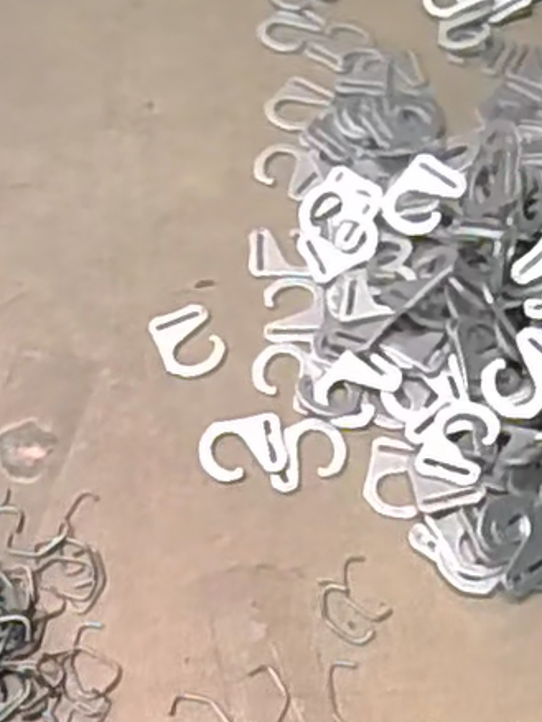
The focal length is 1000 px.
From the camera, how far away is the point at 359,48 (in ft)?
2.259

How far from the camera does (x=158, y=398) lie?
0.541 meters

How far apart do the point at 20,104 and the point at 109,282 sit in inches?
6.27

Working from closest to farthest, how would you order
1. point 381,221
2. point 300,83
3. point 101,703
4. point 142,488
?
1. point 101,703
2. point 142,488
3. point 381,221
4. point 300,83

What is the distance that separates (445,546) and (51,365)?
234 millimetres

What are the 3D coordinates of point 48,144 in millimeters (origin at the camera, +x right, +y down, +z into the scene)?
(-140, -135, 639)

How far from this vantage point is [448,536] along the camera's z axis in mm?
486

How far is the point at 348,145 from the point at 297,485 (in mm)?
233

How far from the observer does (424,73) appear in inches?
26.55

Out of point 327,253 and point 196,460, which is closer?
point 196,460

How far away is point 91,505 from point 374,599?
5.96 inches

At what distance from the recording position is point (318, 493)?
0.509 m

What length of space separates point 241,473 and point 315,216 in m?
0.171

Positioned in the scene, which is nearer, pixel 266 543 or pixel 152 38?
pixel 266 543

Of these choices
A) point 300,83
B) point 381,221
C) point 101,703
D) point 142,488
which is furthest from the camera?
point 300,83

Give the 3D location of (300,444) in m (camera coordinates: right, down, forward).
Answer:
(0.015, 0.044, 0.520)

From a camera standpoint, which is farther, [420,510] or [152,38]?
[152,38]

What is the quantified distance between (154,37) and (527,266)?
0.320m

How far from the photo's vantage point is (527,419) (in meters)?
0.511

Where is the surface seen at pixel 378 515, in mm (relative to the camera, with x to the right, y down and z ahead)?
(54, 78, 501)

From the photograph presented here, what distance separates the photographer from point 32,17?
2.309ft

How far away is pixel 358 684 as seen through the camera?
0.457 m

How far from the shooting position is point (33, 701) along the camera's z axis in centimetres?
44.8
